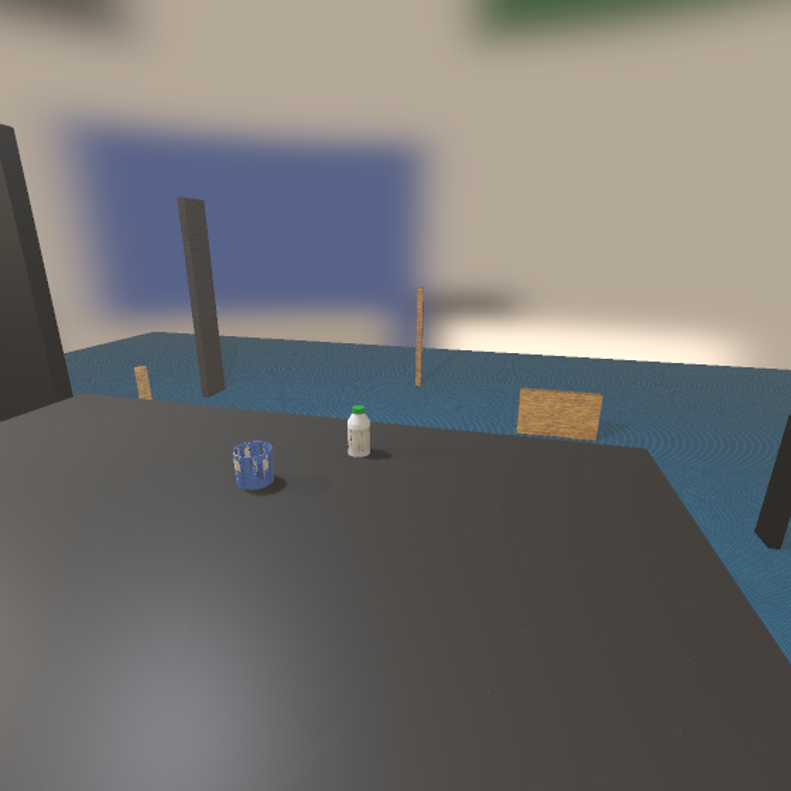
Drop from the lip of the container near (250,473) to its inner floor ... 7.3 centimetres
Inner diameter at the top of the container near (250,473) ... 7.6 centimetres
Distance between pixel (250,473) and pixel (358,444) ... 26.2 centimetres
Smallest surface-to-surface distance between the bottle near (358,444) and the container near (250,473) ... 19.2 centimetres
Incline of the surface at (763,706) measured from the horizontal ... 0 degrees
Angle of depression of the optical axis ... 18 degrees
